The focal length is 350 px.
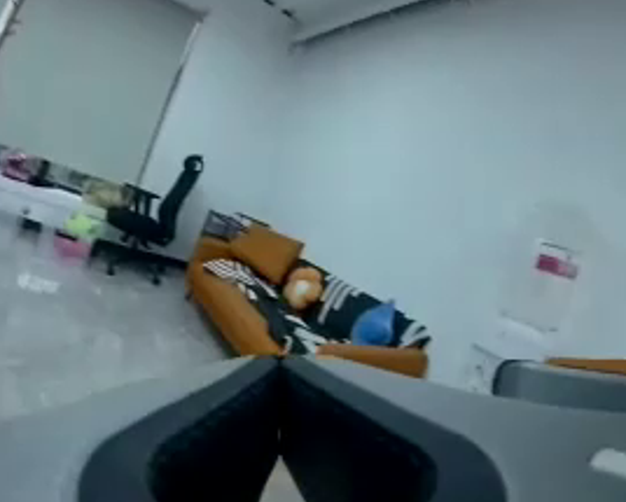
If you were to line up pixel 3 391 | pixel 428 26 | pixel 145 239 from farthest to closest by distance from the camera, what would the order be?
1. pixel 145 239
2. pixel 428 26
3. pixel 3 391

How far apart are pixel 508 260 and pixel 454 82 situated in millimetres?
1051

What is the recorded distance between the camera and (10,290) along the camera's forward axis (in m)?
1.464

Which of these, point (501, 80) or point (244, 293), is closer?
point (501, 80)

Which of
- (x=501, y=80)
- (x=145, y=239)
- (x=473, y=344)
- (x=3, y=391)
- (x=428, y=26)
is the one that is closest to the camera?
(x=3, y=391)

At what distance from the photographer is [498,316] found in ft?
4.367

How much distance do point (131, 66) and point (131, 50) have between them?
0.450 ft

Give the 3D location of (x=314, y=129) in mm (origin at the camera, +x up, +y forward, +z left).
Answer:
(987, 2773, -20)

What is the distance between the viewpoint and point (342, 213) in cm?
231.4

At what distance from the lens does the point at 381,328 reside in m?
1.668

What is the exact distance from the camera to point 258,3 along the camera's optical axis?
107.66 inches

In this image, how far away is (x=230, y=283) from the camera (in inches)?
81.75

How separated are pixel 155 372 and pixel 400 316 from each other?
1196mm

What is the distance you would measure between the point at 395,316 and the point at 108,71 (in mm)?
2730

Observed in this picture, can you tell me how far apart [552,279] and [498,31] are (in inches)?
53.12

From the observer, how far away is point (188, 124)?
2.771 meters

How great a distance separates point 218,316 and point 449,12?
7.618 feet

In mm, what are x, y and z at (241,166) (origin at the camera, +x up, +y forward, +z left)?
(758, 3095, 643)

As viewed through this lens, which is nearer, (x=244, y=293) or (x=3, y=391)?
(x=3, y=391)

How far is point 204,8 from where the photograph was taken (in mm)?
2485

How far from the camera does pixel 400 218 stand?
1946 mm

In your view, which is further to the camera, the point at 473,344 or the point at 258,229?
the point at 258,229

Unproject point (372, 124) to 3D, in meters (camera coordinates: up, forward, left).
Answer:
(0.833, 2.261, -0.410)
